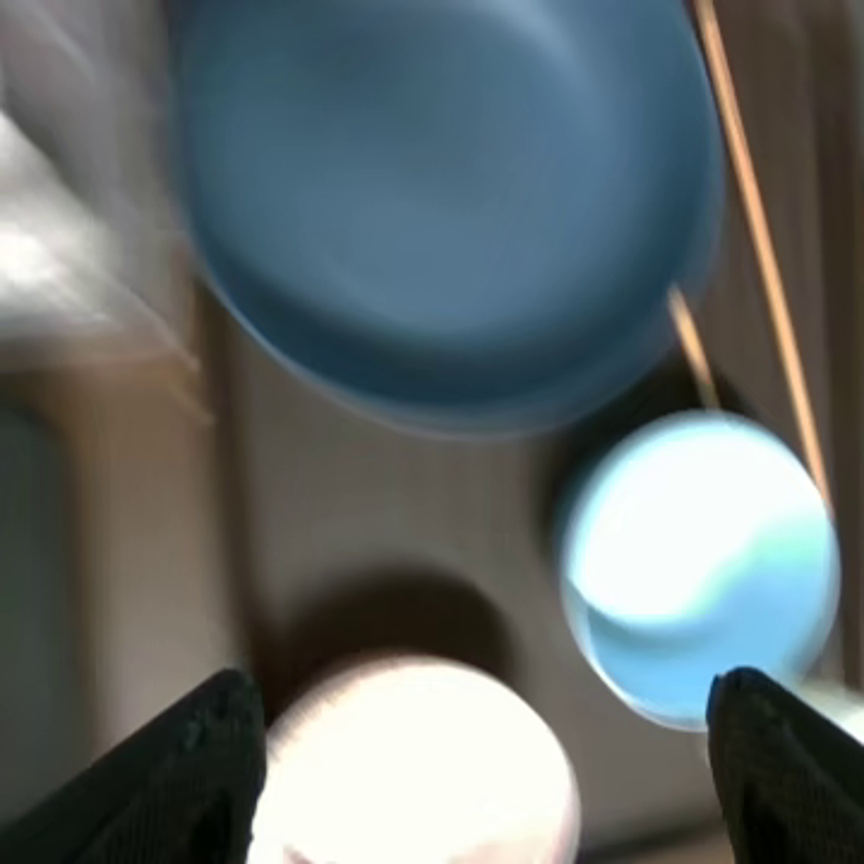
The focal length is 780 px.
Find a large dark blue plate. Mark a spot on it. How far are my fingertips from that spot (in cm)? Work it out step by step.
Where the fingertips would meet: pixel (473, 709), depth ≈ 9.5 cm
Large dark blue plate: pixel (452, 181), depth ≈ 31.8 cm
Forward = object depth - fingertip depth = 31.8 - 9.5 = 22.3 cm
Right of the fingertips ≈ -1.1 cm
Down from the fingertips ≈ -13.6 cm
Total distance = √(forward² + right² + down²) = √(22.3² + (-1.1)² + (-13.6)²) = 26.1 cm
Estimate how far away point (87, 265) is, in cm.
27.9
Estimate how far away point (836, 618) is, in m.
0.384
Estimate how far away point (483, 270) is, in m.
0.324
